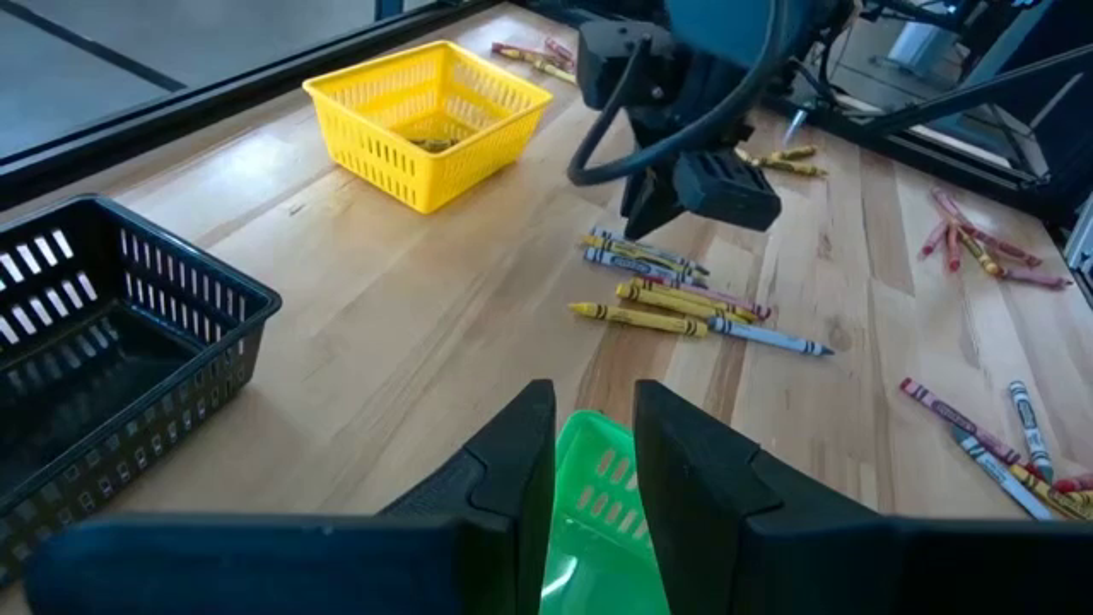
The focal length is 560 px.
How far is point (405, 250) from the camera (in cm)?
35.5
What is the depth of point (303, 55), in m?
0.470
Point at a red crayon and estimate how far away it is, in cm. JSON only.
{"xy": [919, 393], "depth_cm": 37.1}
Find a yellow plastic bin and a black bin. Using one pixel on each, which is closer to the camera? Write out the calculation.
Yellow plastic bin: at (427, 93), depth ~ 46.1 cm
Black bin: at (134, 316), depth ~ 26.8 cm
Depths: 26.8 < 46.1
Answer: black bin
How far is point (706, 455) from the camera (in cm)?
7.3
